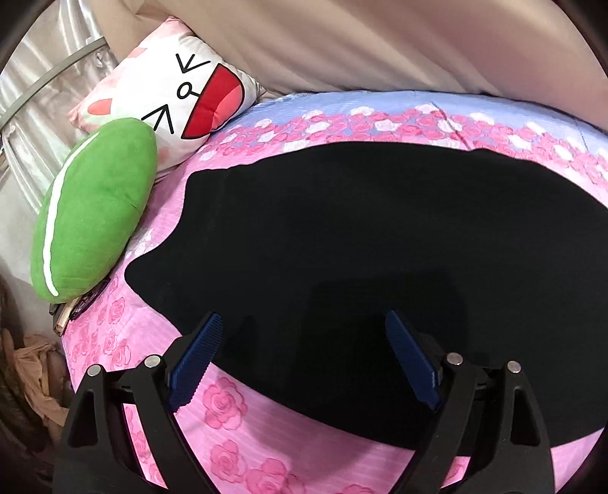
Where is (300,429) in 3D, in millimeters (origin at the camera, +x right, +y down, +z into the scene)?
(-2, 106, 105)

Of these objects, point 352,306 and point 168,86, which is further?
point 168,86

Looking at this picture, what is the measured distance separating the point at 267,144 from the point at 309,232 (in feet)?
0.79

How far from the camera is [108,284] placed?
26.0cm

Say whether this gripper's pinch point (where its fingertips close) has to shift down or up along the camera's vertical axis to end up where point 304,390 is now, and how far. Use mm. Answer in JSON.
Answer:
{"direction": "down", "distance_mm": 46}

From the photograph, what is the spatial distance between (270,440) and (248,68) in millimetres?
622

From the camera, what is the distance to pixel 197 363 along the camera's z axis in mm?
82

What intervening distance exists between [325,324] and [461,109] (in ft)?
1.23

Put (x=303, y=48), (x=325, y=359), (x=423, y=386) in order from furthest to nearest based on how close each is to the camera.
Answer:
(x=303, y=48), (x=325, y=359), (x=423, y=386)

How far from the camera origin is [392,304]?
0.12 metres

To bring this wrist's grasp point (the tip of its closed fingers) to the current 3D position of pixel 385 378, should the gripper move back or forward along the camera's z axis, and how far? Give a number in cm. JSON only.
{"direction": "back", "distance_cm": 2.6}

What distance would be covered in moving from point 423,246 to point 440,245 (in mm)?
12

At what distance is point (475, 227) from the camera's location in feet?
0.42

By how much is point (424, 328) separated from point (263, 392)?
100mm

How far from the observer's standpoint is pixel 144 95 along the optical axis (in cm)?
32.1

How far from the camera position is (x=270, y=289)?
6.17 inches

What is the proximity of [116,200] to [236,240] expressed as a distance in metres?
0.23

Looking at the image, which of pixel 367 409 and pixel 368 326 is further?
pixel 368 326

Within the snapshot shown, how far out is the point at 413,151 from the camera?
17.5 centimetres

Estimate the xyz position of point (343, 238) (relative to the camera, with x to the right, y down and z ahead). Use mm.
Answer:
(28, -6, 159)

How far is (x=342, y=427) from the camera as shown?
3.80 inches

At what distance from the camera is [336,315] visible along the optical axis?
0.437 feet

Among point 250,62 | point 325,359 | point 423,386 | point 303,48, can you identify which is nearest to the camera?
point 423,386

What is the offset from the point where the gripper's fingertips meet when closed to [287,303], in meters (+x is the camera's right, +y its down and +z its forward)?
(-0.010, 0.001, 0.017)

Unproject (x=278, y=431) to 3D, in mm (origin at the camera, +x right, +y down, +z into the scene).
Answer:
(-15, 110, 107)

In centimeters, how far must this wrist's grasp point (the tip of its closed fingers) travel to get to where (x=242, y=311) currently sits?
4.9

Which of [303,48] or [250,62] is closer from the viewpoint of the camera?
[303,48]
